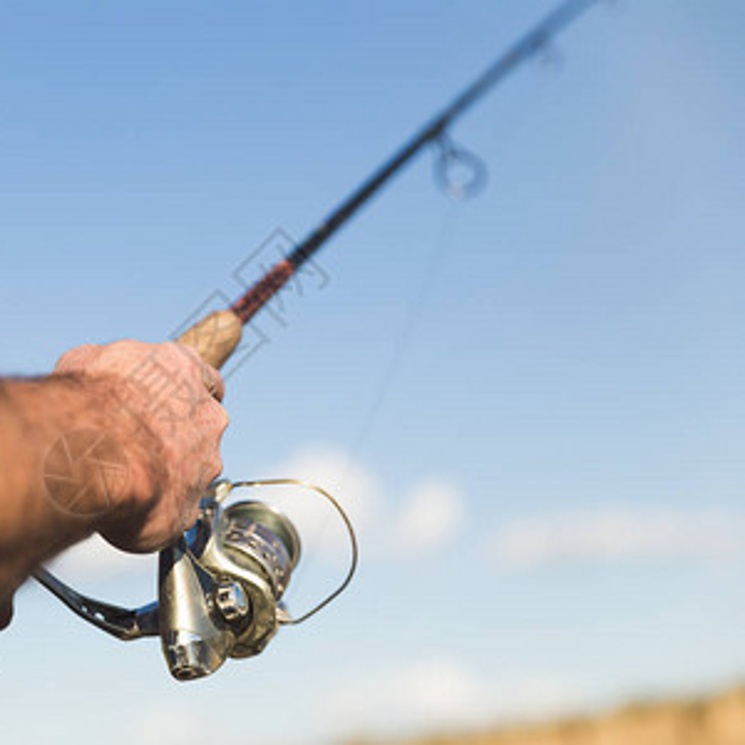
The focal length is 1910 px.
camera-to-spinning reel distance - 838mm
camera-to-pixel column 53, row 497 distance - 575mm
camera-to-pixel column 266, row 602 distance - 853mm
camera-to-pixel column 212, row 537 distance - 846mm
camera-to-pixel column 217, row 587 distance - 837mm
